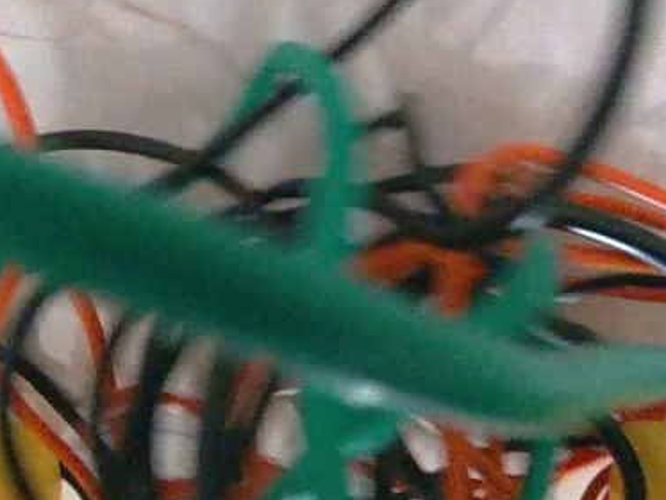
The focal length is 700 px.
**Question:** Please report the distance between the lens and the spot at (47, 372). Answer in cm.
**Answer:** 9.4

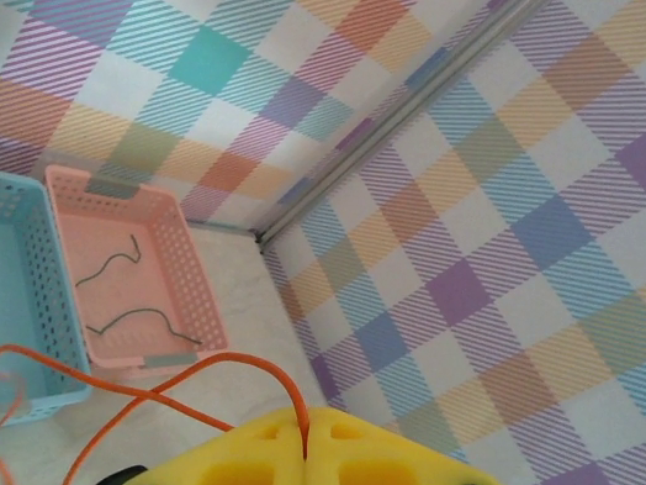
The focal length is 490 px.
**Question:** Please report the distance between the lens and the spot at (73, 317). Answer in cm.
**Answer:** 52.0

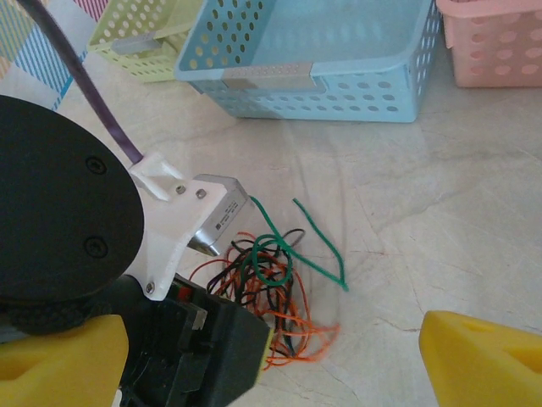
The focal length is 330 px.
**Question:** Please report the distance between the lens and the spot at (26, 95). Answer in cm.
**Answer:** 61.5

